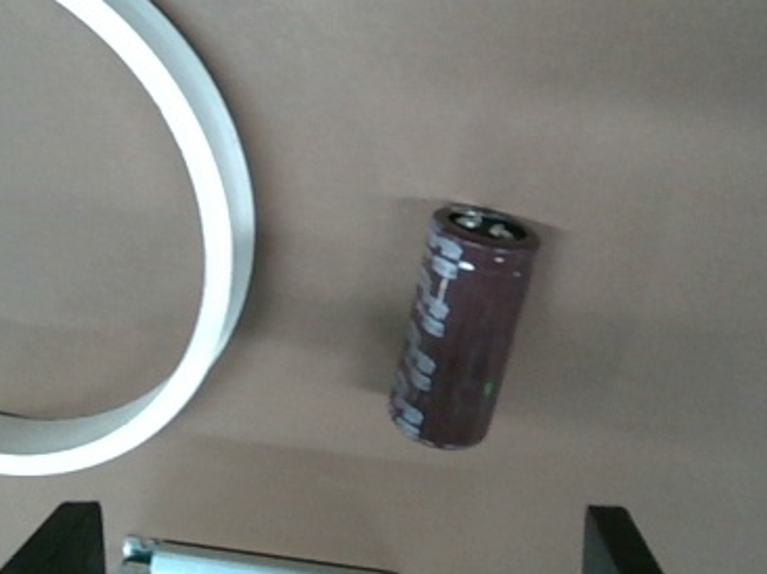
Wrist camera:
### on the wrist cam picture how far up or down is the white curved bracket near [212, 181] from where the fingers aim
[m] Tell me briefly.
Go 0.073 meters up.

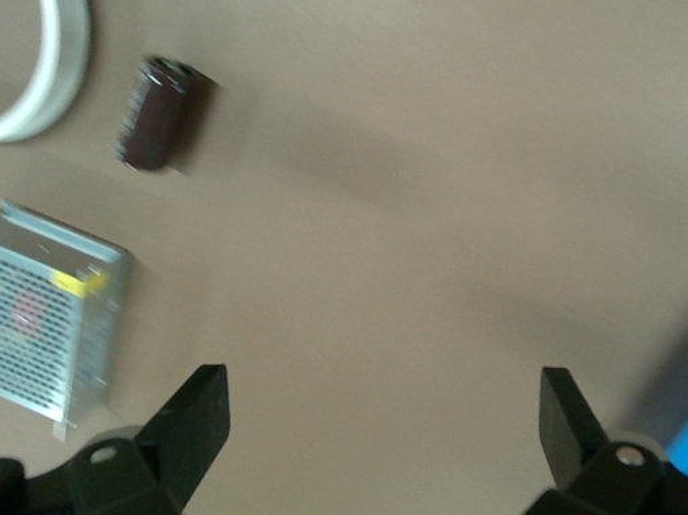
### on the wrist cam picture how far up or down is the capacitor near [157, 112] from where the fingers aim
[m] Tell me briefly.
Go 0.097 meters up.

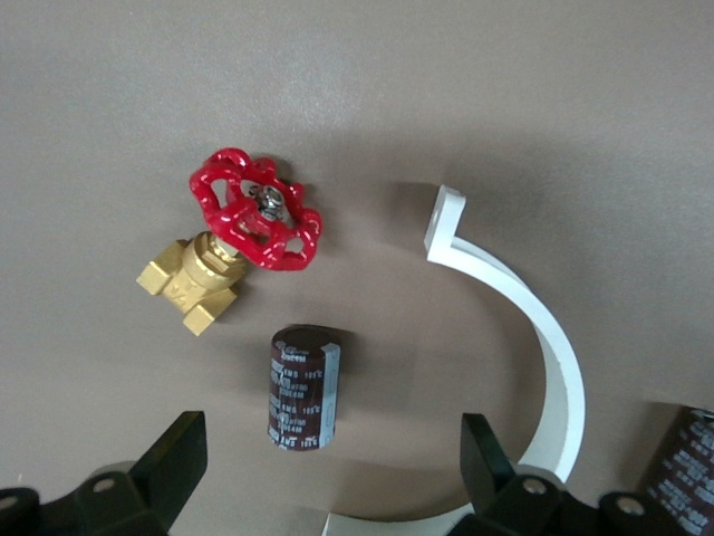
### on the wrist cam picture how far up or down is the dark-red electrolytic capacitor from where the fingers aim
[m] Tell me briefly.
Go 0.016 meters up.

